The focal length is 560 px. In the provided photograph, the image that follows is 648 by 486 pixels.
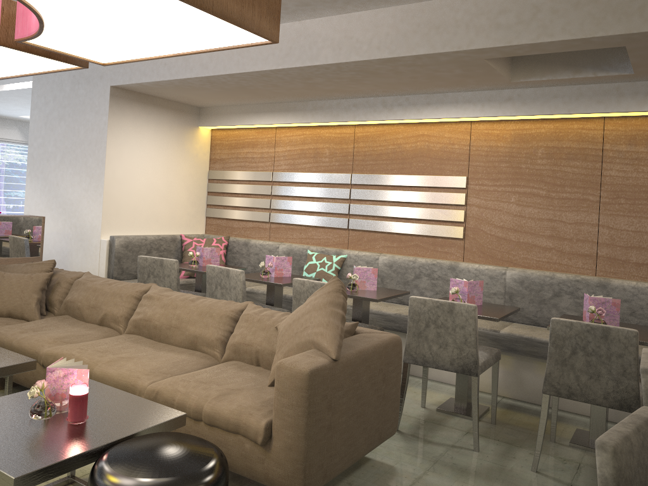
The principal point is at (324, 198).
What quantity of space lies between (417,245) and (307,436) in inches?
110

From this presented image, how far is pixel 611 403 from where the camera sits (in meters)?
2.57

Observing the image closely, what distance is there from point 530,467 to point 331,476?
115 cm

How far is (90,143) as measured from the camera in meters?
5.09

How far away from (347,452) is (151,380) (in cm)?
96

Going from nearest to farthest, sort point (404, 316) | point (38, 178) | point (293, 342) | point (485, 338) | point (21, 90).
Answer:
point (293, 342) < point (485, 338) < point (404, 316) < point (38, 178) < point (21, 90)

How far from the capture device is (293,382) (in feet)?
6.95

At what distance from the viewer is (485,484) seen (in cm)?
257

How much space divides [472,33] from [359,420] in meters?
2.18

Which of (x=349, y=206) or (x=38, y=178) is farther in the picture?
(x=38, y=178)

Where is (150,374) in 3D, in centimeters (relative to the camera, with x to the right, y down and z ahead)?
(-82, 83, 264)

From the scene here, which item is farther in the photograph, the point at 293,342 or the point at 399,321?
the point at 399,321

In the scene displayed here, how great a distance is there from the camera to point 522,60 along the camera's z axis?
154 inches

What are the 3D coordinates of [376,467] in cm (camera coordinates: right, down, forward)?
(25, 128, 267)

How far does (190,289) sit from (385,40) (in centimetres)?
299

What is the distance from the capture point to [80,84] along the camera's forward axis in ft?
17.1

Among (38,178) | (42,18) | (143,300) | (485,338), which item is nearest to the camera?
(42,18)

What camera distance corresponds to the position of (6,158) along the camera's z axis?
1074cm

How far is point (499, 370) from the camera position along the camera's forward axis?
3860mm

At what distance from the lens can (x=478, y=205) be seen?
445 centimetres

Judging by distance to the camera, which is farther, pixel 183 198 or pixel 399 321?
pixel 183 198

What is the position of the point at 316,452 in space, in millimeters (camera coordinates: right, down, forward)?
(-30, 965, 2132)

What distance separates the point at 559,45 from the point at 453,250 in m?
1.97
